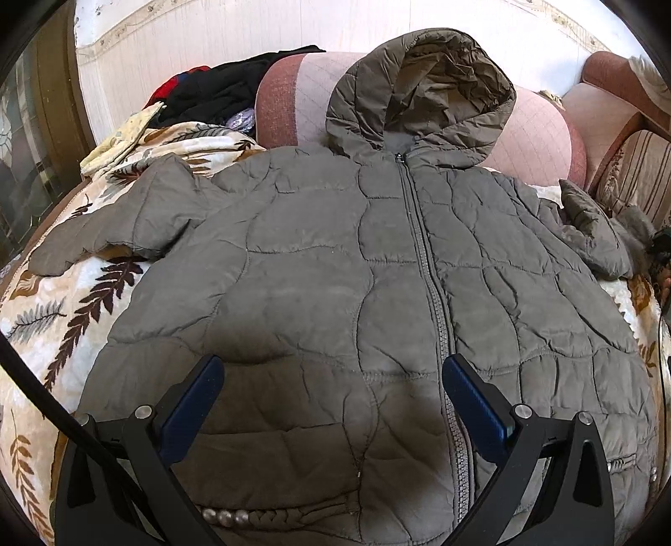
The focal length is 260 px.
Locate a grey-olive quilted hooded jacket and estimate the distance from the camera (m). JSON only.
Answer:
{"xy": [335, 261], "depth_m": 0.199}

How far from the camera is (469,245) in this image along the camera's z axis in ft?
0.718

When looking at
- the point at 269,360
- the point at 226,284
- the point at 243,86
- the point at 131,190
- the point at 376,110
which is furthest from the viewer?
the point at 243,86

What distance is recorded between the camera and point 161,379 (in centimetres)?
12.9

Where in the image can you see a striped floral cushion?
(633, 177)

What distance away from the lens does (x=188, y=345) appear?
147 mm

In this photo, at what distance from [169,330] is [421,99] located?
447mm

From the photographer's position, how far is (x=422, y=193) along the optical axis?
27.7 centimetres

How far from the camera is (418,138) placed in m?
0.358

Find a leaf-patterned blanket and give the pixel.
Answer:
[63,311]

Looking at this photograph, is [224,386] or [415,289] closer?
[224,386]

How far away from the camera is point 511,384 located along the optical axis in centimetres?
13.0

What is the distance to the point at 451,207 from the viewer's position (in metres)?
0.262

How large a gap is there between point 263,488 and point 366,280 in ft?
0.492

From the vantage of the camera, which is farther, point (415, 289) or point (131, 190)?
point (131, 190)

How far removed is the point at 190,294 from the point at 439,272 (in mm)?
194

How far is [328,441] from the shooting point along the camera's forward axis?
0.113 m

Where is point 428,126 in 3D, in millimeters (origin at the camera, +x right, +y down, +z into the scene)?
(166, -271, 373)

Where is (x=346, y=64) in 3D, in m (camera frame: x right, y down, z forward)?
(0.025, -0.423, 0.374)

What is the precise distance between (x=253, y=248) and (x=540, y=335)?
24.3cm
